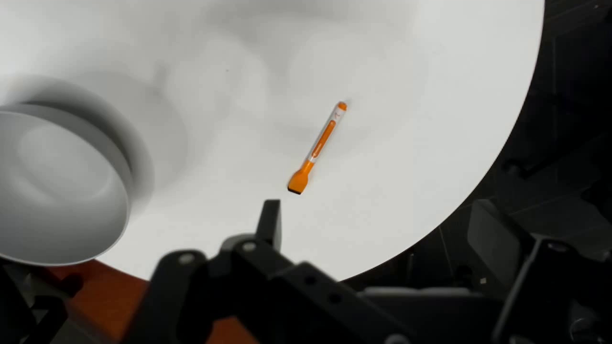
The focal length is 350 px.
the depth at the round white table at (430, 119)? Answer in a sentence. The distance between the lens and the round white table at (430, 119) is 39.9 cm.
Estimate the true distance between the round white table at (430, 119) and the grey bowl at (61, 191). Answer in a sentence. Going straight from the round white table at (430, 119) to the grey bowl at (61, 191) covers 42.3 cm.
How much distance lies between the spot at (308, 53) and the spot at (457, 70), point to point? Answer in a sentence. The vector from the spot at (308, 53) to the spot at (457, 70) has a length of 15.9 cm.
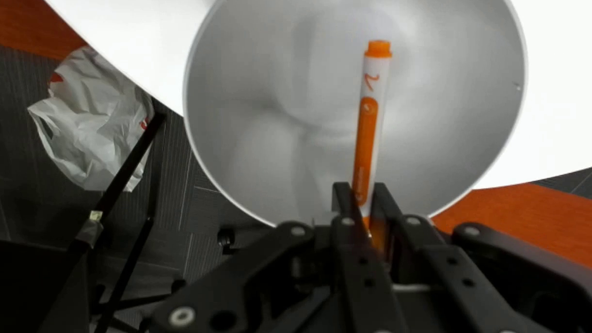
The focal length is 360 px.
the depth at the pen at (369, 133)? Answer in a sentence. The distance between the lens and the pen at (369, 133) is 14.7 cm.
Estimate the true distance between the pen at (369, 133) and the silvery-grey bowl at (252, 113). Answer in a sentence. Going straight from the pen at (369, 133) to the silvery-grey bowl at (252, 113) covers 10.5 cm.
How much distance lies between the spot at (95, 134) and the spot at (255, 69), point to point? Answer in a sentence. The vector from the spot at (95, 134) to the spot at (255, 69) has a length of 77.2 cm.
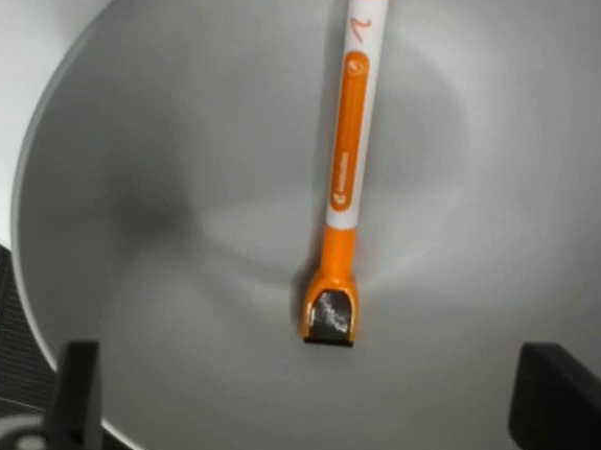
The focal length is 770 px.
the depth at the spot at (45, 152)? Answer in a sentence. The distance between the lens and the spot at (45, 152) is 17.9 cm.
Estimate the true distance between the pen at (349, 136) and the grey bowl at (583, 146). Answer in a sentence. Going straight from the pen at (349, 136) to the grey bowl at (583, 146) covers 6.4 cm.
How much distance lies between the spot at (45, 152) and the spot at (454, 205), point to point? Answer in a sentence. The vector from the spot at (45, 152) to the spot at (454, 205) has a length of 14.2 cm.
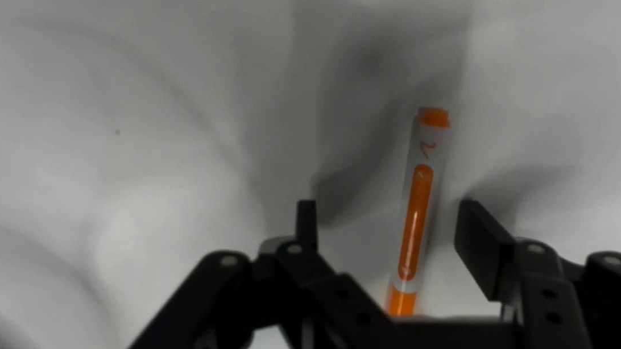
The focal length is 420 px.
the depth at the spot at (106, 241)? Answer in a sentence. The distance between the lens and the spot at (106, 241) is 18.4 cm.
Estimate the true distance between the spot at (212, 247) and the orange pen at (417, 216). Answer in a sentence. Going straight from the spot at (212, 247) to the orange pen at (417, 216) covers 8.7 cm.
How much distance lies between the spot at (471, 161) and the spot at (218, 240), point to point? Answer in a sentence. The vector from the spot at (471, 161) to the spot at (218, 240) has a length of 10.9 cm.
